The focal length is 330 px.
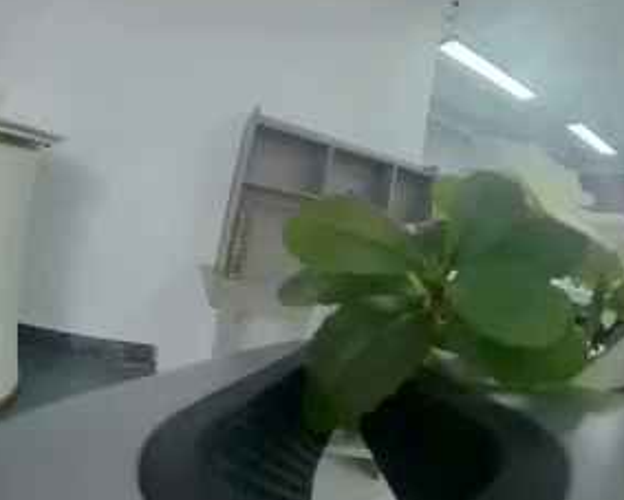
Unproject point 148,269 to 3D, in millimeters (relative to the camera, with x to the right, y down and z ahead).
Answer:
(-590, 86, 1170)

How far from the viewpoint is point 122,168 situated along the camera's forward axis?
106.5 centimetres

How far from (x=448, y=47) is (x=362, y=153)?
163.6cm

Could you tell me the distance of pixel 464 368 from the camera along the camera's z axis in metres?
0.09

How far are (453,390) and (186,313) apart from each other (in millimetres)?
1291

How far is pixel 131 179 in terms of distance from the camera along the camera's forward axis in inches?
42.74

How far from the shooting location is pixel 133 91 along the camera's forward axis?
101.9 cm

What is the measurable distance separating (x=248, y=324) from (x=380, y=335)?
3.694 ft

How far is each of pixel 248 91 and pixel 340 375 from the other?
128.5 cm

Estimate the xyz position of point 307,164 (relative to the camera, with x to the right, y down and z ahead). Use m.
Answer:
(-0.021, -0.350, 1.326)

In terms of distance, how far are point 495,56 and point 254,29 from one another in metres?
2.83

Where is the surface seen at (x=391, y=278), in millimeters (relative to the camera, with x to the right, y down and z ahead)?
(24, 9, 102)

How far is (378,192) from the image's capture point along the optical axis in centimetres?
142.7

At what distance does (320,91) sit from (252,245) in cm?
70.3

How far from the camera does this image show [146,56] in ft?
3.29

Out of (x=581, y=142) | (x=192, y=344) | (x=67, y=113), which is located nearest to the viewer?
(x=67, y=113)

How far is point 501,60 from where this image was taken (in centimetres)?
273.2

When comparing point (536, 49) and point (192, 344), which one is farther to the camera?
point (536, 49)

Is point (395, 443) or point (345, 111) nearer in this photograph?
point (395, 443)

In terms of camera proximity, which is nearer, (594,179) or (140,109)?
(140,109)

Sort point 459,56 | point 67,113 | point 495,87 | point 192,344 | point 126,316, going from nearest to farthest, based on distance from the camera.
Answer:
1. point 67,113
2. point 126,316
3. point 192,344
4. point 459,56
5. point 495,87

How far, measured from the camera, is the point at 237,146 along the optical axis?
120.7cm

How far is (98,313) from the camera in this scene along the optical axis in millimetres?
1124
